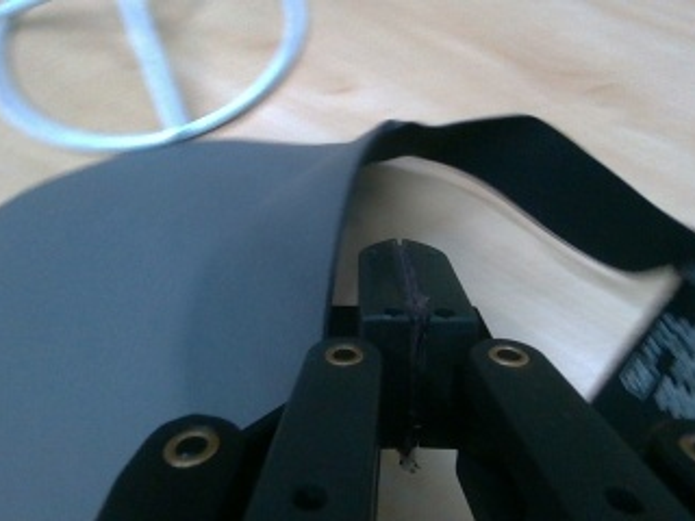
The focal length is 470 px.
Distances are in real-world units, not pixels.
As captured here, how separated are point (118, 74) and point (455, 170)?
0.150 meters

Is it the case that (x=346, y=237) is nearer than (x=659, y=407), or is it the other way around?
(x=659, y=407)

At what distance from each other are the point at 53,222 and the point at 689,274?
232mm

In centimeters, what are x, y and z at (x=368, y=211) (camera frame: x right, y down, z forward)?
(0.8, -1.8, 17.7)

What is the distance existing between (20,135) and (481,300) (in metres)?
0.193

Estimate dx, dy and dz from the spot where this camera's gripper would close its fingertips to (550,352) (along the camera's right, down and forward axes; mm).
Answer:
(57, 24, 42)

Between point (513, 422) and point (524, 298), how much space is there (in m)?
0.112

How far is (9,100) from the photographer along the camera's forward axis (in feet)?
0.647

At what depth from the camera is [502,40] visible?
0.696ft

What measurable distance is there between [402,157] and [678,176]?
10.8cm

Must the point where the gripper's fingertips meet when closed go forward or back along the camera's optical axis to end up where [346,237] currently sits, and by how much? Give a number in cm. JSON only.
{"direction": "forward", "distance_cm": 6.0}

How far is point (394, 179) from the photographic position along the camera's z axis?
182mm

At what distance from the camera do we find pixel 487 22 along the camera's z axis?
0.217 metres

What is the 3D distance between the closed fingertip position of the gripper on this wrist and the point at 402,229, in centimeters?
6.5

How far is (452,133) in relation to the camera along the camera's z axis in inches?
6.89

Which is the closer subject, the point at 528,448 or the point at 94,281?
the point at 528,448

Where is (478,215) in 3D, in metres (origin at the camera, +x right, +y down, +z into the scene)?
(0.049, -0.017, 0.176)

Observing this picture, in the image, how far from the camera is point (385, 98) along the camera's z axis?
0.198 m

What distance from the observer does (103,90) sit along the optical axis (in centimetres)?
20.2

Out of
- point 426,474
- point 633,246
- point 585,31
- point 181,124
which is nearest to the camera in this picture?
point 426,474

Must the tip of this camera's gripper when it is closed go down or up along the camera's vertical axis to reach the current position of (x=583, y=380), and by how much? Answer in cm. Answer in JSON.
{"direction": "down", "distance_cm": 3.1}

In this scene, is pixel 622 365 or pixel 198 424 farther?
pixel 622 365

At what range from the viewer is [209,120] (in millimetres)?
189

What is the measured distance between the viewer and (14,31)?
0.216 m

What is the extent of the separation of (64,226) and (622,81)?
9.28 inches

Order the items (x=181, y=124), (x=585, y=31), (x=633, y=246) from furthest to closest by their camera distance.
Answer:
(x=585, y=31) → (x=181, y=124) → (x=633, y=246)

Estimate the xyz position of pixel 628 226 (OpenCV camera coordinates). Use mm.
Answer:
(99, -12, 165)
